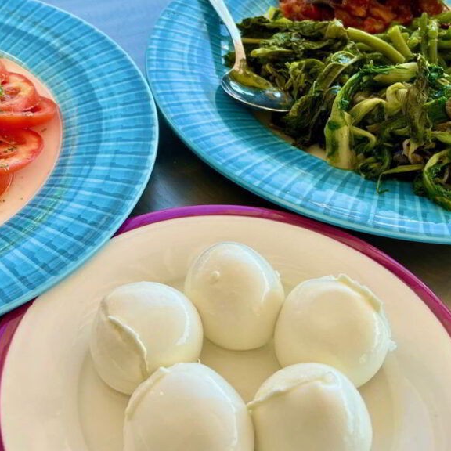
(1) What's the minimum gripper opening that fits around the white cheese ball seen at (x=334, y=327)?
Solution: Maybe 5.2 cm.
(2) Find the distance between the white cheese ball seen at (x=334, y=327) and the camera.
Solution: Estimated at 30.9 cm.
